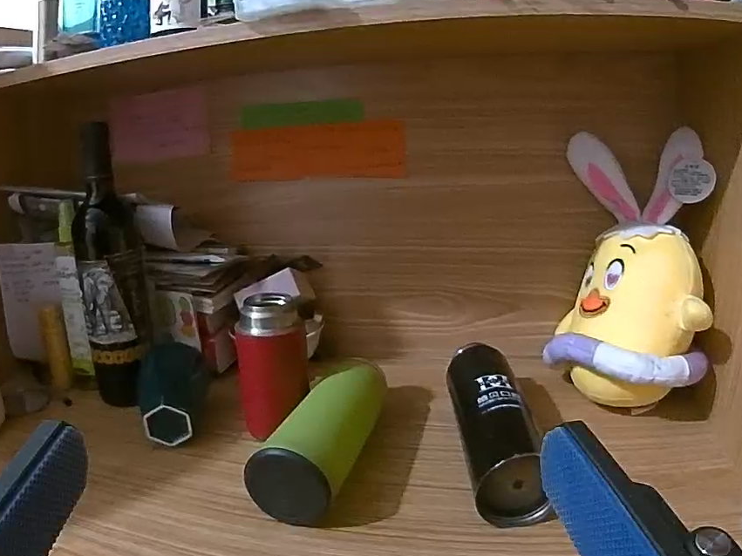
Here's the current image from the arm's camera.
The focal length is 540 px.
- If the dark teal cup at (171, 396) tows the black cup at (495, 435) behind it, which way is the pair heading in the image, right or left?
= left
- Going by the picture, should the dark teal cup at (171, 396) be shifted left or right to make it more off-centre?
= left
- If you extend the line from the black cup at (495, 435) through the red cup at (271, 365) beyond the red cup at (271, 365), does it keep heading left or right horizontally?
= left
